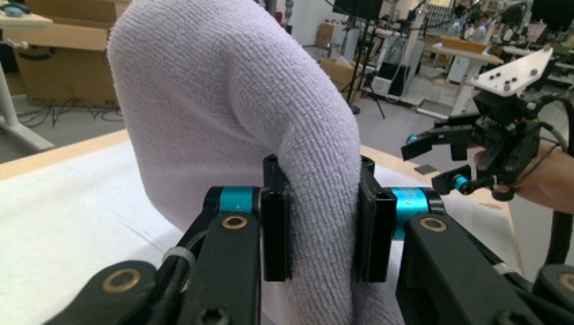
Now find how far the spot at pixel 525,149 is from the spot at pixel 544,14. In mm, please. Answer: 5540 mm
Now find how far the thick towel at 232,122 is from the spot at pixel 270,49. In mm, please. Answer: 27 mm
Now find how far the spot at pixel 389,138 is from the spot at pixel 485,50. In mm, please. Answer: 1445 mm
Now find how far the spot at pixel 77,285 is from the spot at pixel 87,248. In mm, please. Answer: 38 mm
In this picture, how far from the camera is the thick towel at 232,122? In mm, please. Answer: 98 mm
the spot at pixel 485,50 further than 1000 mm from cam Answer: yes
